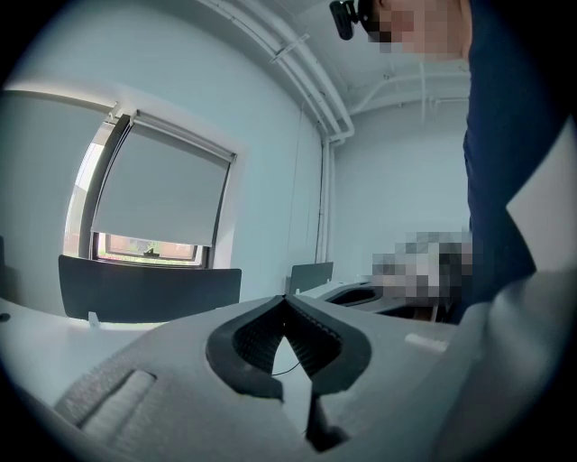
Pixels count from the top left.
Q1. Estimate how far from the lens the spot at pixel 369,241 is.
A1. 1.47 metres

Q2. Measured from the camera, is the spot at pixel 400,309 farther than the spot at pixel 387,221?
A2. no

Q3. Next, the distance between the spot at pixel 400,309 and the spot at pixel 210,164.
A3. 1.08 metres

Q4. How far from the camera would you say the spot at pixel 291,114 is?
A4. 1.23 metres

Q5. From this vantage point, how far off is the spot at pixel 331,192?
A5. 1.74 metres

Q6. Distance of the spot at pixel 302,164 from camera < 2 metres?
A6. yes

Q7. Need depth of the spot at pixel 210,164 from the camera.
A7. 0.81 metres

